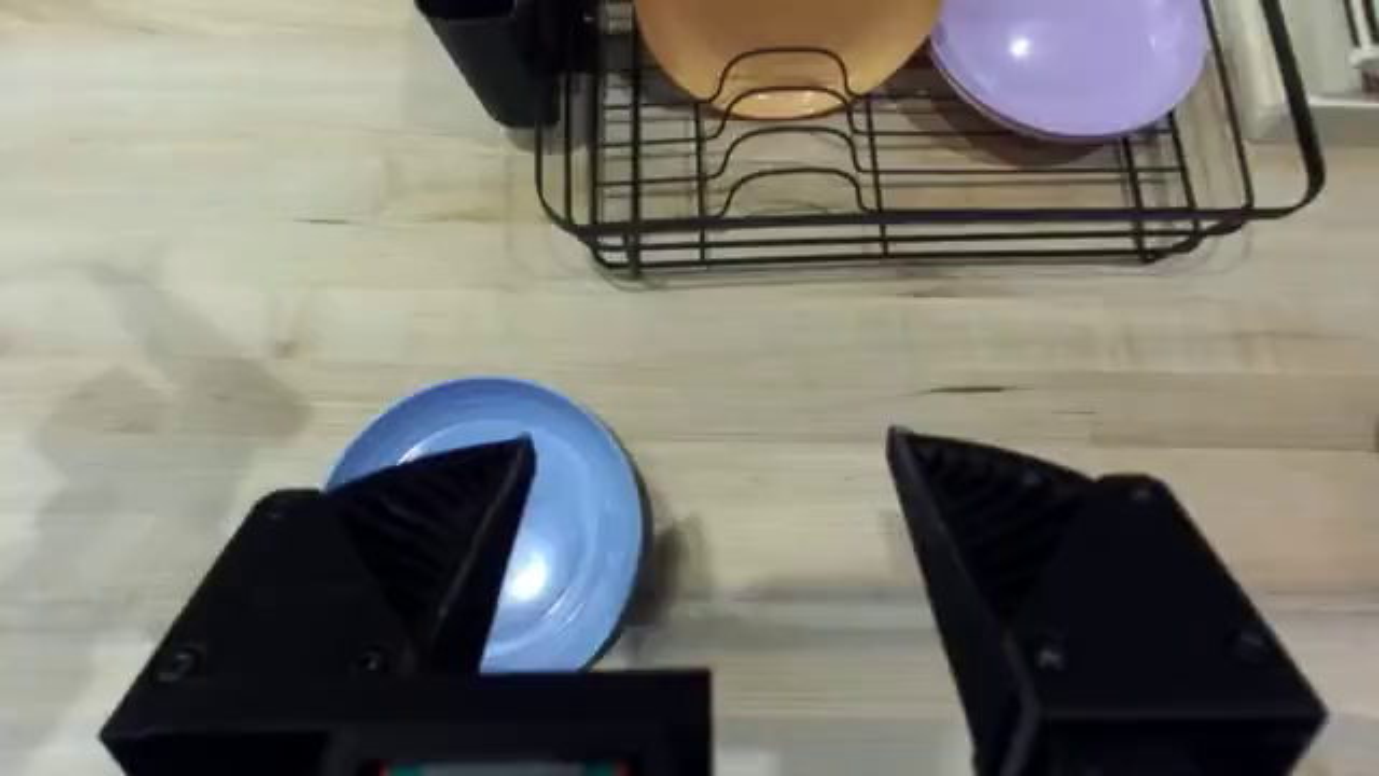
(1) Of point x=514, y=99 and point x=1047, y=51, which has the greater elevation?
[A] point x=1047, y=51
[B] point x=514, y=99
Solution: B
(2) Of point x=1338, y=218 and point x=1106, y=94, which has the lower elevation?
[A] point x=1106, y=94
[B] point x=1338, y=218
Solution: B
